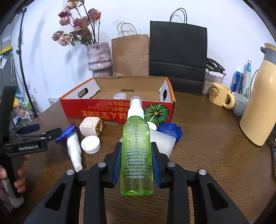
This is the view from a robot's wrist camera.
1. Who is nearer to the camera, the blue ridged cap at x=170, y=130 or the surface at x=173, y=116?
The blue ridged cap at x=170, y=130
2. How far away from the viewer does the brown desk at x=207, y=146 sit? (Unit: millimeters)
189 mm
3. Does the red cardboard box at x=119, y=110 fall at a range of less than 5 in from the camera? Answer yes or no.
No
